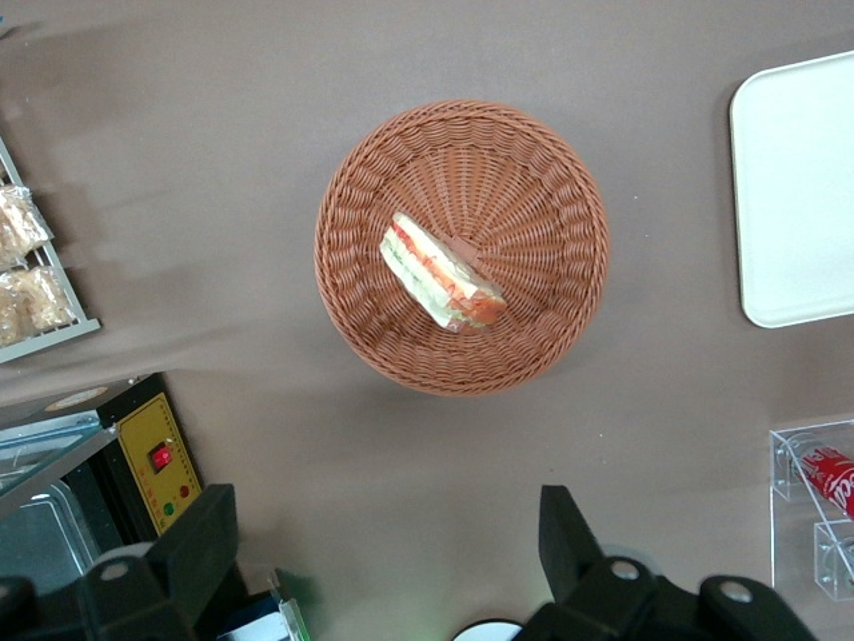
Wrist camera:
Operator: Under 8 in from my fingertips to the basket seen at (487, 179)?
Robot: Nope.
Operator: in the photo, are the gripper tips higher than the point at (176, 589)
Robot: Yep.
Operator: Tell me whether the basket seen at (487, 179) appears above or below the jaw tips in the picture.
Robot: Above.
